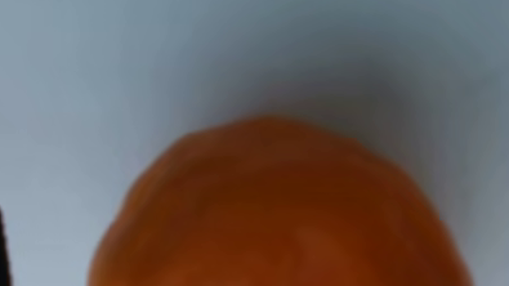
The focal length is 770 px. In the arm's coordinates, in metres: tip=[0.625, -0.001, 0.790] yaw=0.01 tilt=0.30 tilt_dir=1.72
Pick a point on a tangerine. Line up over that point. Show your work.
Tangerine: at (280, 240)
Going straight down, the gripper lands at: (303, 220)
Error right in the picture: about -0.004 m
Error up in the picture: about -0.003 m
Picture right, in the arm's axes = (cos(yaw), sin(yaw)) = (cos(0.01), sin(0.01)) = (1.000, 0.010)
Picture up, in the arm's axes = (-sin(yaw), cos(yaw)) = (-0.010, 1.000)
Move = error right * picture right + error up * picture up = -0.004 * (1.000, 0.010) + (-0.003) * (-0.010, 1.000) = (-0.004, -0.003) m
Goal = tip + move = (0.625, -0.001) + (-0.004, -0.003) = (0.621, -0.004) m
Length of the move = sqrt((-0.004)^2 + (-0.003)^2) = 0.005 m
Lined up before moving (within 0.02 m)? 0.005 < 0.02, so yes
